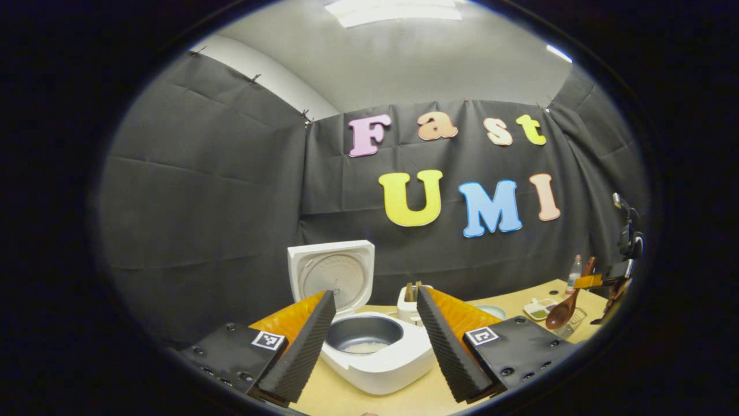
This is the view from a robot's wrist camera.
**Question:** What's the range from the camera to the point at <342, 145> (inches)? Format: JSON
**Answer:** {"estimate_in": 46.2}

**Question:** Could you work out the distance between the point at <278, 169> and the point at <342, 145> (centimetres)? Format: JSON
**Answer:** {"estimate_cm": 46.3}

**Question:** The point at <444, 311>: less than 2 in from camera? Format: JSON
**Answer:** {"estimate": false}

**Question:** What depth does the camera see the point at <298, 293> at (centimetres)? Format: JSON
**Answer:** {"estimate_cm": 40.9}

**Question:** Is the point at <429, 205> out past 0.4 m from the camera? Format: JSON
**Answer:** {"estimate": true}

